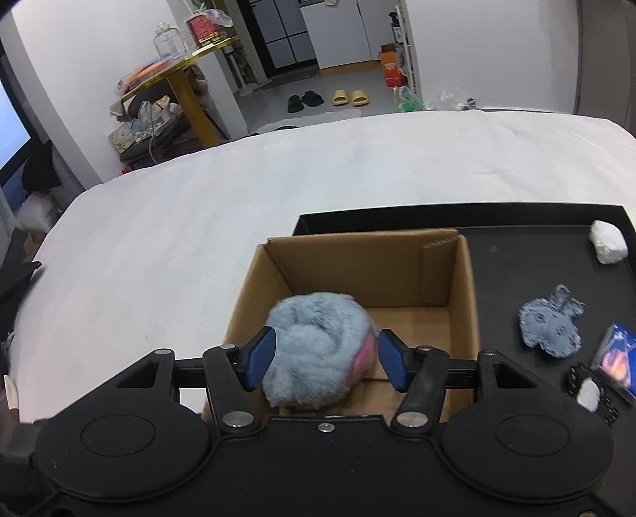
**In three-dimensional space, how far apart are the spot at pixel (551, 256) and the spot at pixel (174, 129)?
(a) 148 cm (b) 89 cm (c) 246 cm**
a

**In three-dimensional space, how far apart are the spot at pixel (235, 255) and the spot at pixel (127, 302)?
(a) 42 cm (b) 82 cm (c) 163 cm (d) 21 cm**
d

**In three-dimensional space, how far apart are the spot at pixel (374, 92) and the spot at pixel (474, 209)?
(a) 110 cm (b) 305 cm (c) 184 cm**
c

